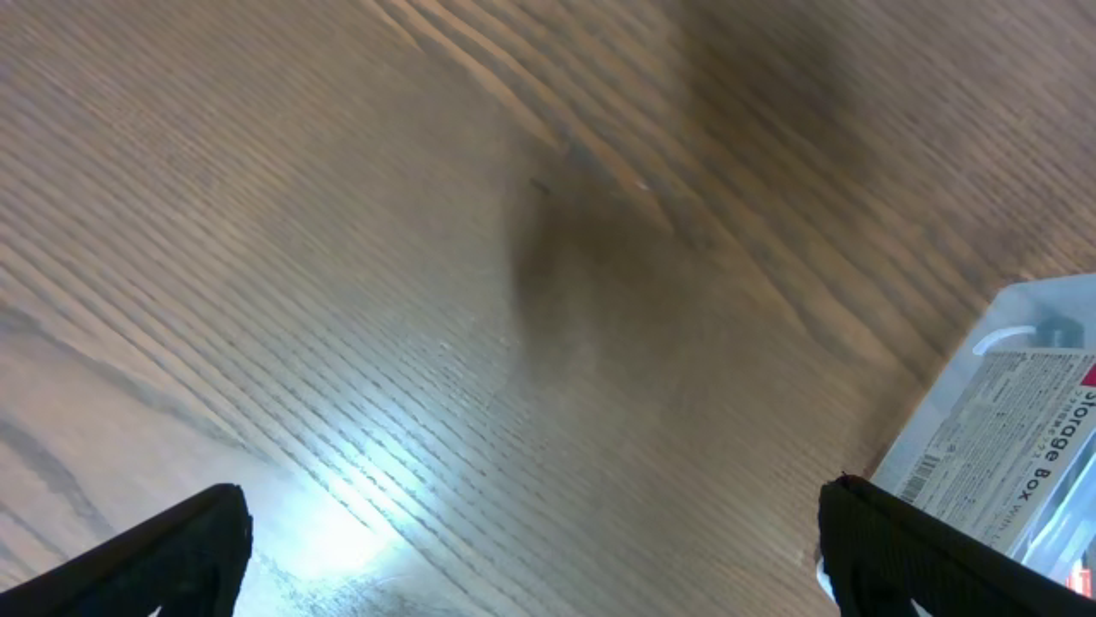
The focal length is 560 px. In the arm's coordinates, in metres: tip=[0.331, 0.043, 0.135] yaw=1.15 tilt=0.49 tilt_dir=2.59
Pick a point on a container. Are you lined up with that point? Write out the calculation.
Container: at (1036, 317)
Where the gripper would land: (524, 397)
Gap right in the image ≈ 0.204 m
Gap up in the image ≈ 0.036 m
Image right, in the arm's axes = (cos(yaw), sin(yaw)) = (cos(1.15), sin(1.15)) = (0.408, 0.913)
Image up, in the arm's axes = (-sin(yaw), cos(yaw)) = (-0.913, 0.408)
Move = gap right · image right + gap up · image up = 0.204 · (0.408, 0.913) + 0.036 · (-0.913, 0.408) = (0.050, 0.201) m
Target = tip + move = (0.331, 0.043) + (0.050, 0.201) = (0.381, 0.244) m
Distance to move = √(0.050² + 0.201²) = 0.207 m
Lined up (within 0.02 m)? 0.207 ≥ 0.02, so no
